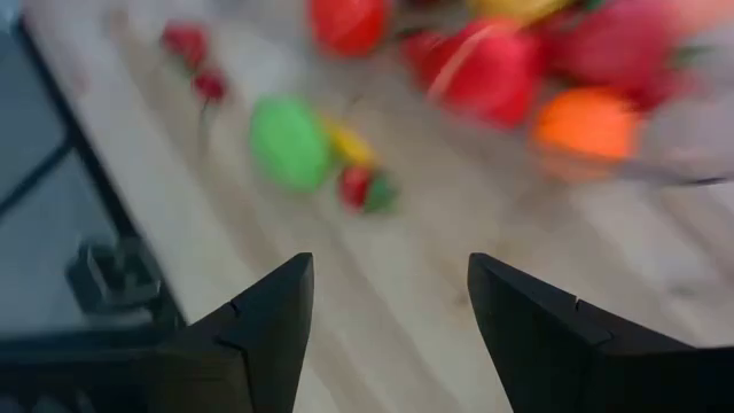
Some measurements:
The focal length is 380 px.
<question>Can you tell me how I should move the hand, sideways, vertically and forward or back, to get to the lime green fruit at (289, 139) (inches)? Positive means left and up and forward.</question>
<answer>(2.3, 0.5, 5.4)</answer>
